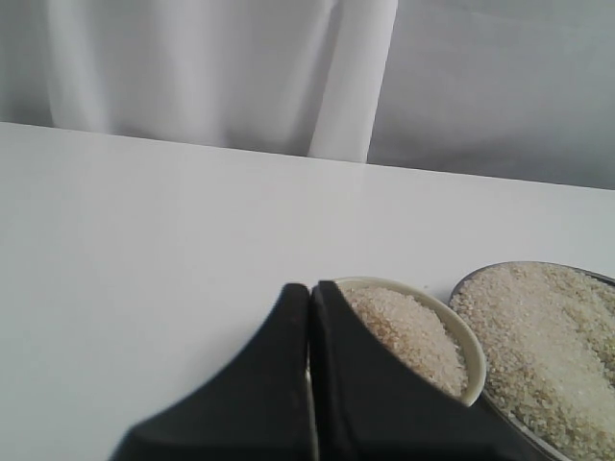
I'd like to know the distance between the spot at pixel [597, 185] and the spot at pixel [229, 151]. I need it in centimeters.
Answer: 58.9 cm
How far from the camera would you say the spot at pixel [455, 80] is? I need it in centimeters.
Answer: 66.5 cm
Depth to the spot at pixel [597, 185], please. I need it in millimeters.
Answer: 771 mm
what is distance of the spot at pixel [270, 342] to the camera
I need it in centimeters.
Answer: 8.6 cm
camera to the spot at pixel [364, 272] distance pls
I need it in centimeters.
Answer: 45.0 cm
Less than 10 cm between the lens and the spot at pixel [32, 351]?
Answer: no
